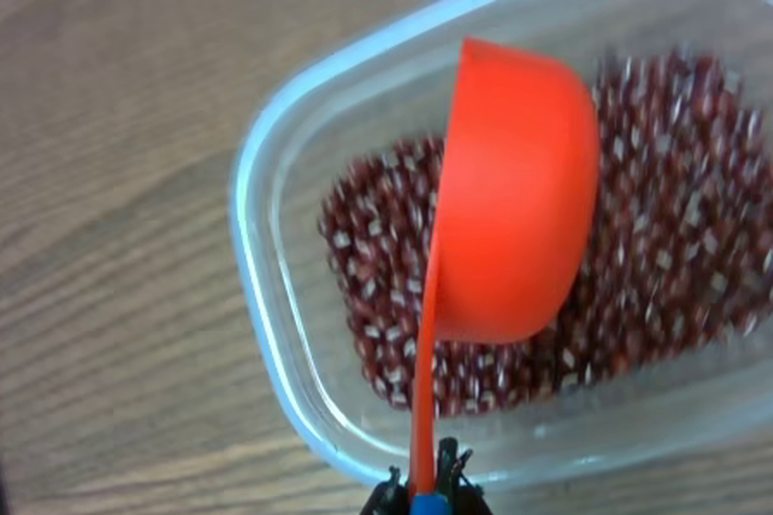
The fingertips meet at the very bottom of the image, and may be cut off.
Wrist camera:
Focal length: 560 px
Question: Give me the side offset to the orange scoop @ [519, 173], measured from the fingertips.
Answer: right 15 millimetres

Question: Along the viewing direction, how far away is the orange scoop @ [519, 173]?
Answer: roughly 103 millimetres

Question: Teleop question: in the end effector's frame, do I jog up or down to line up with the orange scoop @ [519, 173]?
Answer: up

